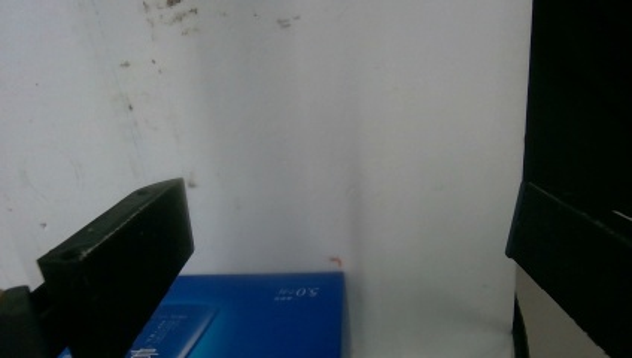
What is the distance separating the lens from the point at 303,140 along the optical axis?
24.7 cm

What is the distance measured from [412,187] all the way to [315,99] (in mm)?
99

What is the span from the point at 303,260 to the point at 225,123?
0.130 meters

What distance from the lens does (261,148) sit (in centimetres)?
25.2

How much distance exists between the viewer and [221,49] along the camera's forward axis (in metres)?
0.234

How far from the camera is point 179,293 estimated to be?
268mm

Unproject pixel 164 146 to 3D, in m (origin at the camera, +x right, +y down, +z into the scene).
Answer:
(-0.122, -0.026, 0.261)

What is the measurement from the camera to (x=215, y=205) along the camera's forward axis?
0.271 meters

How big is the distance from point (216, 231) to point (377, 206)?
0.138 metres

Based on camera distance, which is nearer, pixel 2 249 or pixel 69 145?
pixel 69 145

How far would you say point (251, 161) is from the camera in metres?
0.257

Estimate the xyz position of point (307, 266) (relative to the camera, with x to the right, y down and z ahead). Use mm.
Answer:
(-7, 75, 279)

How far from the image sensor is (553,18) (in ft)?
0.942

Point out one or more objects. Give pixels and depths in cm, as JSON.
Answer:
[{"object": "white sheet", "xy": [298, 112], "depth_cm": 24.2}]

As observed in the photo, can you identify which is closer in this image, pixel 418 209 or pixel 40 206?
pixel 418 209

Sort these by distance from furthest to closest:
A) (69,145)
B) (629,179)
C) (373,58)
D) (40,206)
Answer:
1. (629,179)
2. (40,206)
3. (69,145)
4. (373,58)

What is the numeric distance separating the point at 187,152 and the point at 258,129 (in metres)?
0.063

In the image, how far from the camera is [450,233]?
0.257 meters
